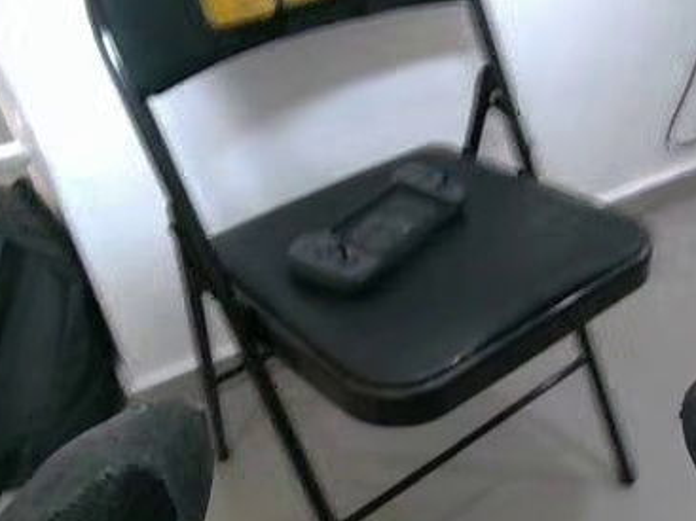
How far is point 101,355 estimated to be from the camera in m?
1.106

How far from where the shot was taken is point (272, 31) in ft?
2.540

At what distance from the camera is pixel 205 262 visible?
2.501 ft

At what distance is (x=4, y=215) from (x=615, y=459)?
85.7 centimetres

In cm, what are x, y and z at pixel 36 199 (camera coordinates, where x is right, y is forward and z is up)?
(-42.7, 109.3, 8.1)

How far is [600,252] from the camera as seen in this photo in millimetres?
751

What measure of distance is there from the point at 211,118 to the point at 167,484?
93.8cm

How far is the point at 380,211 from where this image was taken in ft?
2.688

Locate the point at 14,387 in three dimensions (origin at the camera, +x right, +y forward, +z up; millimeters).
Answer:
(-454, 1062, -175)

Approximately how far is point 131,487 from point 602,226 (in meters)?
0.773

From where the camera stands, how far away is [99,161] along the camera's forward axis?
3.140 ft

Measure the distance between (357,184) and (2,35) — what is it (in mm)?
411

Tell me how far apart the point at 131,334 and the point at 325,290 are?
17.78 inches

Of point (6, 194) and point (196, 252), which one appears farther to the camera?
point (6, 194)

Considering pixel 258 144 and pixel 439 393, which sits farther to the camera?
pixel 258 144

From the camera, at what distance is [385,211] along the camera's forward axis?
81.8cm

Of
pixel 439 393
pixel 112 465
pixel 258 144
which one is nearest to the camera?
pixel 112 465

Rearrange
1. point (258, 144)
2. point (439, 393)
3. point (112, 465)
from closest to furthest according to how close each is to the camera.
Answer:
point (112, 465), point (439, 393), point (258, 144)

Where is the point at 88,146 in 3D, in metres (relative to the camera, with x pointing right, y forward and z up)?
(-0.307, 0.943, 0.132)

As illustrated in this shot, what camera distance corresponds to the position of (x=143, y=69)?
727mm

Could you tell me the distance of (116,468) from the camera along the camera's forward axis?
0.251 ft

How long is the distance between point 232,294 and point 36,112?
336 mm

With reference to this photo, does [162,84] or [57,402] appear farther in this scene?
[57,402]
